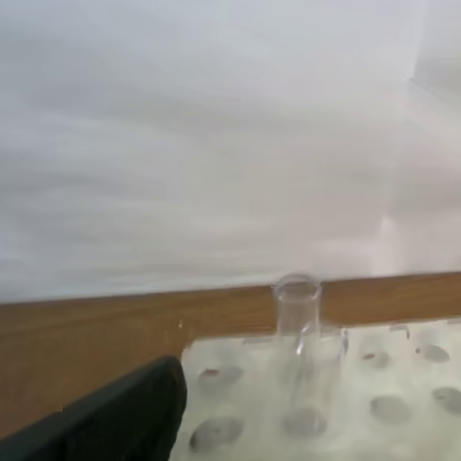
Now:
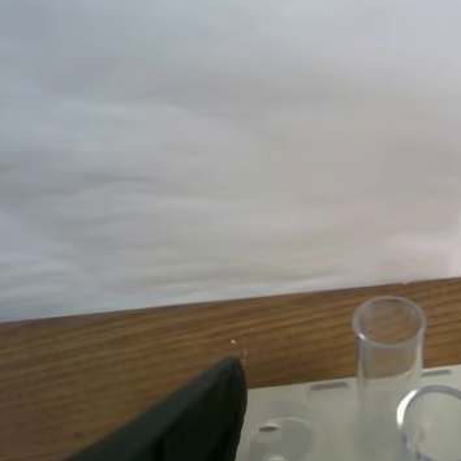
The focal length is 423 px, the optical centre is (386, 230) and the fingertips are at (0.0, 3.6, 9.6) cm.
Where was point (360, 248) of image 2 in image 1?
[293, 248]
